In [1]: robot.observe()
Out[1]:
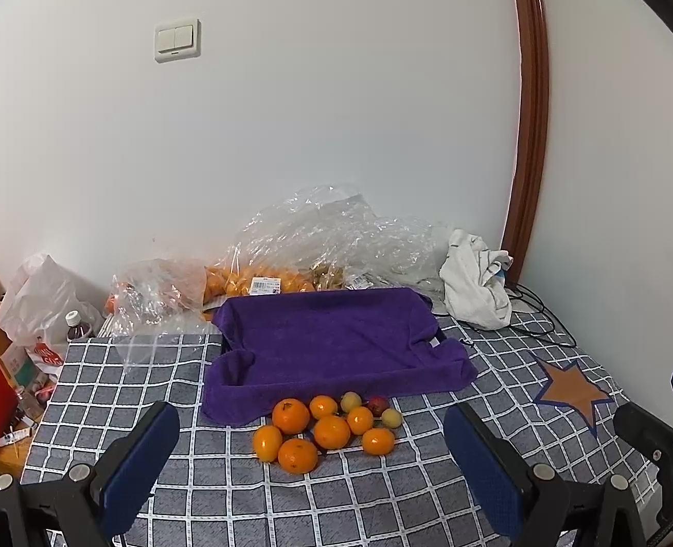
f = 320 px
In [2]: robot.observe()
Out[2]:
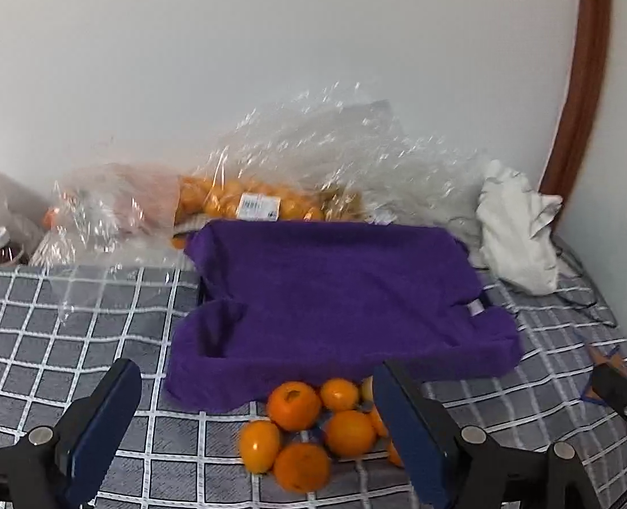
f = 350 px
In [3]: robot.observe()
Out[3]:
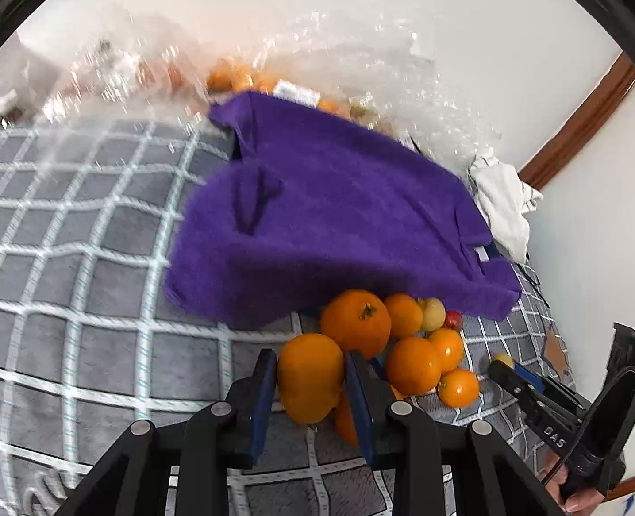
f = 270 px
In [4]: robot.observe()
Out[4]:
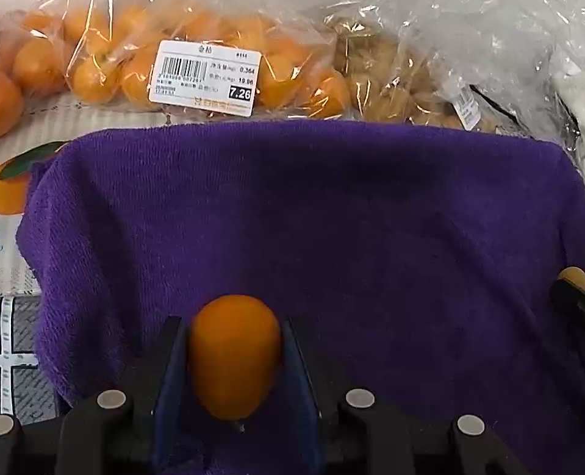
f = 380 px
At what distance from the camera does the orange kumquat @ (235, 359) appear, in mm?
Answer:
104 mm.
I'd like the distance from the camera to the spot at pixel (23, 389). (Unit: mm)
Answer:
108 mm.
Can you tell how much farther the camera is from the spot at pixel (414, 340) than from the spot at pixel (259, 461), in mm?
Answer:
41 mm.
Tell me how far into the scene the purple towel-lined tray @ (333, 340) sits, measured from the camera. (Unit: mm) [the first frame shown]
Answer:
479 mm.
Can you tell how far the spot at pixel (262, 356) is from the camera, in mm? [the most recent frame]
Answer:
106 mm.
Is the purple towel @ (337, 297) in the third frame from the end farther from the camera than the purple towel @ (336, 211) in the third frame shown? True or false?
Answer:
True.
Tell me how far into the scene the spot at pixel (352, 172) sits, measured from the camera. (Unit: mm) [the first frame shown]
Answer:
641 mm.
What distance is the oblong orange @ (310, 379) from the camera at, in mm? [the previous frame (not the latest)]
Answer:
101 mm.
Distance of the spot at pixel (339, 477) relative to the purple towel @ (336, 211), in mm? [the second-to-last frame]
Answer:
195 mm.
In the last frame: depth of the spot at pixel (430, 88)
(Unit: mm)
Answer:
218 mm.
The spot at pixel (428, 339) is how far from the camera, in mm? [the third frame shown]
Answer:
182 mm.
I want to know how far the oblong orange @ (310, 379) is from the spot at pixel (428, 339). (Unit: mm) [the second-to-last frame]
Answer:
118 mm.
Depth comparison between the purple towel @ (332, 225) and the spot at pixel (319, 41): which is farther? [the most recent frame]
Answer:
The spot at pixel (319, 41).
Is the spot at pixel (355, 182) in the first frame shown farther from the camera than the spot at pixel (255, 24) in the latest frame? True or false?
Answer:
True.
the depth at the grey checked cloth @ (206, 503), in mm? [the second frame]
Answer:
199 mm.
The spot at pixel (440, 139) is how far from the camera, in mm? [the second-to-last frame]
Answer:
424 mm.
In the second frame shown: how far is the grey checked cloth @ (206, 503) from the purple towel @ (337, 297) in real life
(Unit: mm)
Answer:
254 mm.
